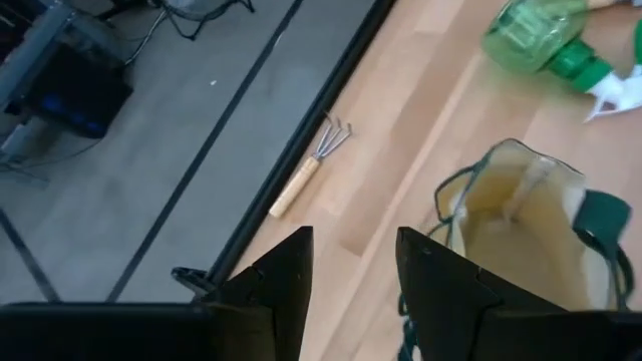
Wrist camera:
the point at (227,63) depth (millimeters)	2054
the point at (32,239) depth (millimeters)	2206
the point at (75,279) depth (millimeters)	1879
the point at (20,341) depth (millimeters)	36
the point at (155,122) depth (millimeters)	2126
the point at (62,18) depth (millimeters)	2229
